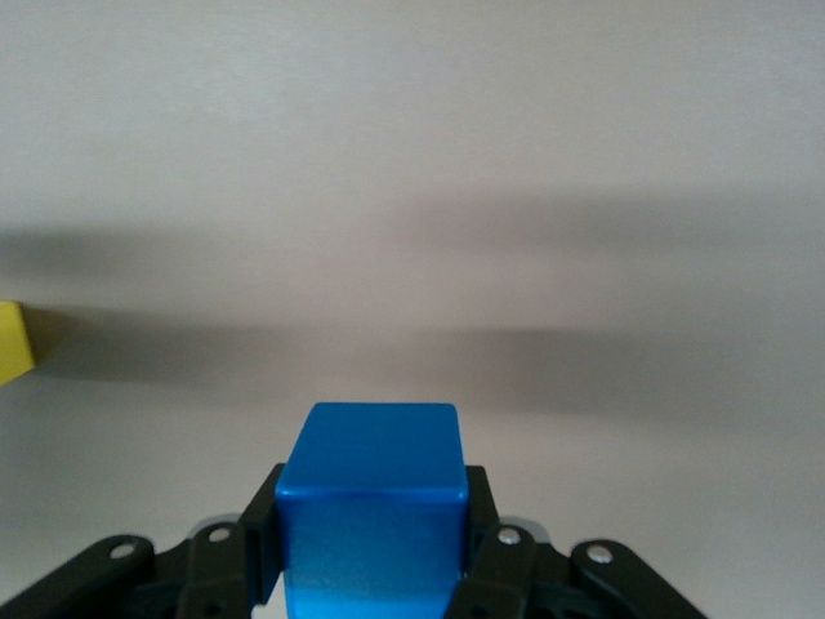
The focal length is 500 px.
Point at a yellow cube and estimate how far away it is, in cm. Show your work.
Position in the image: (16, 348)
Edge pixels: (17, 303), (17, 375)
Size in the image = 375 - 303 = 72 px
Physical size ≈ 4.8 cm
Depth = focal length * physical size / size in the image = 500 * 4.8 / 72 = 33.3 cm
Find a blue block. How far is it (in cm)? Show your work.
Position in the image: (370, 493)
Edge pixels: (279, 511), (465, 511)
Size in the image = 465 - 279 = 186 px
Physical size ≈ 4.6 cm
Depth = focal length * physical size / size in the image = 500 * 4.6 / 186 = 12.4 cm
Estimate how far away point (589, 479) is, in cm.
34.5
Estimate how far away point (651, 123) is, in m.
0.268
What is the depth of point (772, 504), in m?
0.343
